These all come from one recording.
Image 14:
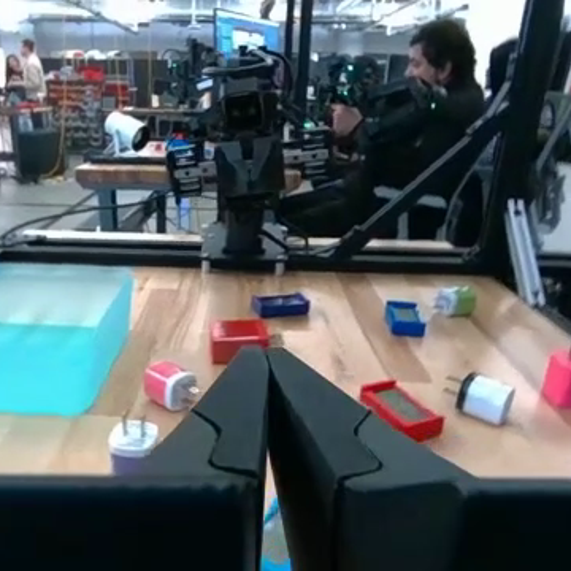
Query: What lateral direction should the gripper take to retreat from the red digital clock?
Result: left
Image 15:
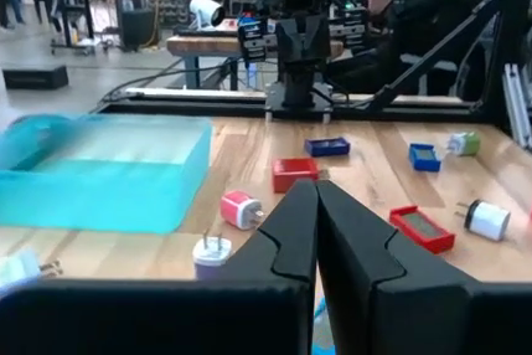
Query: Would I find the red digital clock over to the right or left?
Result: right
